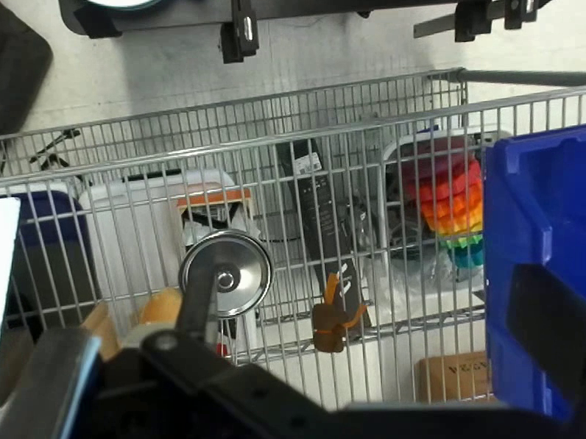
**Question:** Depth estimate for the bear at (x=327, y=326), please. Give it in inches. Format: JSON
**Answer:** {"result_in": 26.4}

**Question:** Judging from the image, how far is the bear at (x=327, y=326) from the point at (x=300, y=429)? Give it in inches. Format: JSON
**Answer:** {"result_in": 23.5}

**Question:** Give an estimate of the distance between the point at (x=110, y=76) and the point at (x=34, y=410). Give it in inches. Format: JSON
**Answer:** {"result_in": 48.3}

**Question:** The point at (x=34, y=410) is how far from the camera? Give it in inches. Format: JSON
**Answer:** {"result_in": 3.7}

**Question:** The point at (x=49, y=2) and the point at (x=300, y=429): which is further from the camera? Format: JSON
**Answer:** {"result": "point at (x=49, y=2)"}

**Question:** The point at (x=112, y=30) vs the point at (x=313, y=403): is the first one farther from the camera? Format: JSON
**Answer:** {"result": true}

**Question:** Depth estimate for the point at (x=506, y=259), please. Give it in inches. Format: JSON
**Answer:** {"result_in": 23.8}

**Question:** How far into the scene is the point at (x=110, y=76), counting from the camera? Give it in inches. Format: JSON
**Answer:** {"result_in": 47.6}

